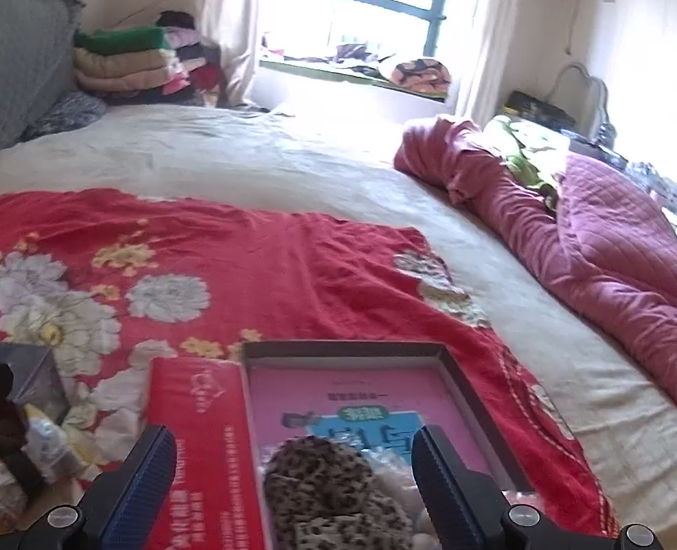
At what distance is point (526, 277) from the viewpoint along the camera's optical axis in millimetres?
804

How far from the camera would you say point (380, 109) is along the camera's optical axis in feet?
9.76

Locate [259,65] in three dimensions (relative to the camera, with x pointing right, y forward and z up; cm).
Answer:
(-51.6, 267.8, 147.7)

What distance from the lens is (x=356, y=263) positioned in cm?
63.9

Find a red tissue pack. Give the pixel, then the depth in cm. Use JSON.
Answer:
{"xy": [197, 481], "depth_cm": 20.3}

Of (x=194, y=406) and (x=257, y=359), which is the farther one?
(x=257, y=359)

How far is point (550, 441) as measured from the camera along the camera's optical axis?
0.39 m

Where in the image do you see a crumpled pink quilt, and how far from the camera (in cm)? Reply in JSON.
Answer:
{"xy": [649, 275], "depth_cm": 69.5}

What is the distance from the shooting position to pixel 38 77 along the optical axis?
1.16 m

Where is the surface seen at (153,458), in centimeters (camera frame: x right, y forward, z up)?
(-4.5, 9.0, -4.5)

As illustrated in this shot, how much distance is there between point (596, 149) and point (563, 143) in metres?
0.33

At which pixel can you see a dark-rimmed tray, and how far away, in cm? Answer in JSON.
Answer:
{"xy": [341, 348], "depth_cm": 43.4}

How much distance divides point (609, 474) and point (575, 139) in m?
2.82

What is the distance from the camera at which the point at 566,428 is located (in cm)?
40.8

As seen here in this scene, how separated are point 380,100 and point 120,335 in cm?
293.1

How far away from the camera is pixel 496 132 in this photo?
46.82 inches

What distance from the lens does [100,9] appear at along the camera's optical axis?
209.6 cm

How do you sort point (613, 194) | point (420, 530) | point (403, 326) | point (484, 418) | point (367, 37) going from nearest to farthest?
1. point (420, 530)
2. point (484, 418)
3. point (403, 326)
4. point (613, 194)
5. point (367, 37)

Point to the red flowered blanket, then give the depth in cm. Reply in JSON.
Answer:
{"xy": [237, 248], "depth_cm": 63.6}

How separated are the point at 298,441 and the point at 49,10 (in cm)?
193.0

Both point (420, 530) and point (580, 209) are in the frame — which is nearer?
point (420, 530)
